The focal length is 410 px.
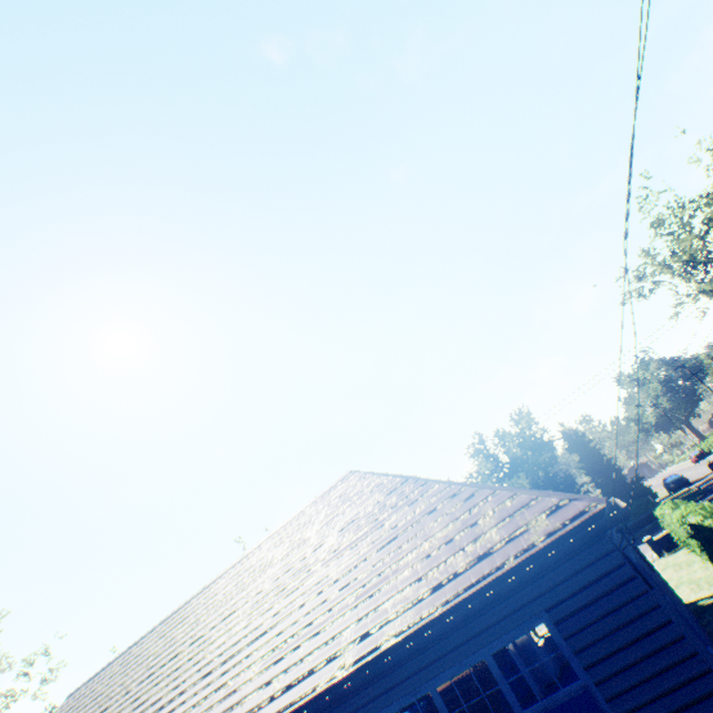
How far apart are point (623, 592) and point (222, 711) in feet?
23.7

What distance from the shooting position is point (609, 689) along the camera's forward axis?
4.58 meters

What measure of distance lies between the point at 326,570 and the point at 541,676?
9.48 metres

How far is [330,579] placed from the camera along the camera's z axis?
8359 millimetres

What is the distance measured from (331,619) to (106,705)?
33.6ft

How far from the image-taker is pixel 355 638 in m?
6.33

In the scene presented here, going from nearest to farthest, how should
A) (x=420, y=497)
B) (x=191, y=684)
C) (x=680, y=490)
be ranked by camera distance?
1. (x=420, y=497)
2. (x=191, y=684)
3. (x=680, y=490)

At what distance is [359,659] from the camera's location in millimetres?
5911

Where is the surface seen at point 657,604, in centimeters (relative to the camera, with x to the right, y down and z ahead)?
(345, 285, 458)

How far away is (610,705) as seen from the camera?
4.54m

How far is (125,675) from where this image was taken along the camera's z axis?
43.3ft

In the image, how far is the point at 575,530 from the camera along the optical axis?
5001mm

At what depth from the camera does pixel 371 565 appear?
7643 mm

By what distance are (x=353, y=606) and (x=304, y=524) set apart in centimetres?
523

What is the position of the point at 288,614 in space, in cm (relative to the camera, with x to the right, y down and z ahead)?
(-138, 535, 849)

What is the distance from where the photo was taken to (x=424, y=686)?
5.54 metres

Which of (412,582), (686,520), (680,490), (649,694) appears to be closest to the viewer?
(649,694)

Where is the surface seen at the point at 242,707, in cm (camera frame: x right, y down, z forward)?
(-196, 609, 712)

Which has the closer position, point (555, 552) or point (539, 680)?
point (555, 552)

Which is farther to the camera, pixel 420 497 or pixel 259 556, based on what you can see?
pixel 259 556

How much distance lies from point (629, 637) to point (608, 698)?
0.72m

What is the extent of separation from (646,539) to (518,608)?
20.1m

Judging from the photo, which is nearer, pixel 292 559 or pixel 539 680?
pixel 292 559
